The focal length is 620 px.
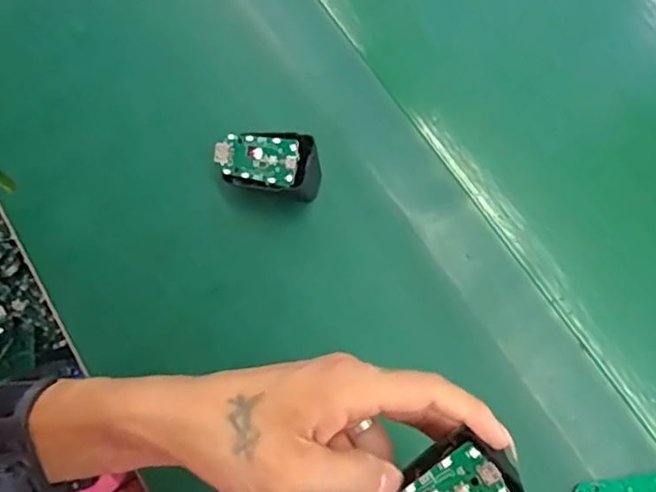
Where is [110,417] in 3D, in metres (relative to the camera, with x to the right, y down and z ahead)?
(-0.096, 0.077, 0.295)

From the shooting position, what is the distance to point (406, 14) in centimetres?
60.8

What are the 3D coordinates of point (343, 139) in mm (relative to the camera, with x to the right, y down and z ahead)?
(15, -86, 502)

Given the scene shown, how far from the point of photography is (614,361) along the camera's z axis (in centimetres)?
43.1

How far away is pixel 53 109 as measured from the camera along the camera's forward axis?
540mm

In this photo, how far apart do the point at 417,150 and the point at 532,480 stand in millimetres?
254

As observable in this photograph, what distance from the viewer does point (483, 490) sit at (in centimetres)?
27.6

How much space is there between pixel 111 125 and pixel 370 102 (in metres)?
0.209

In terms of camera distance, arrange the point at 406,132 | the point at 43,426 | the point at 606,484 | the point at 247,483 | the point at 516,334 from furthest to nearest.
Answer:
the point at 406,132 → the point at 516,334 → the point at 606,484 → the point at 43,426 → the point at 247,483

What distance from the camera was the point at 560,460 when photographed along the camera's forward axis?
40.0cm

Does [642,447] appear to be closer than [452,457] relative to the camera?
No

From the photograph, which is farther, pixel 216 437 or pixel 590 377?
pixel 590 377

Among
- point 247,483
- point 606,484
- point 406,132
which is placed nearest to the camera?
point 247,483

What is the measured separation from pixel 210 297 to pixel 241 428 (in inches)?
9.90

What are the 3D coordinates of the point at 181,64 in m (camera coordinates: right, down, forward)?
(-0.118, -0.152, 0.536)

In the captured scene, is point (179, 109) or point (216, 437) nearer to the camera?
point (216, 437)

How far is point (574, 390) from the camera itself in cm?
41.0

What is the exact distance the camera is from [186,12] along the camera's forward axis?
550 mm

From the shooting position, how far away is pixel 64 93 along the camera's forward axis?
1.787 ft

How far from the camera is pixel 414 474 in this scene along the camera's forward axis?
28.8 centimetres

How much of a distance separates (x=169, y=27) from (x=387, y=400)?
0.409 m

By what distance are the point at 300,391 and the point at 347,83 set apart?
0.948 feet

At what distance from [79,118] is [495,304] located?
36.7 cm
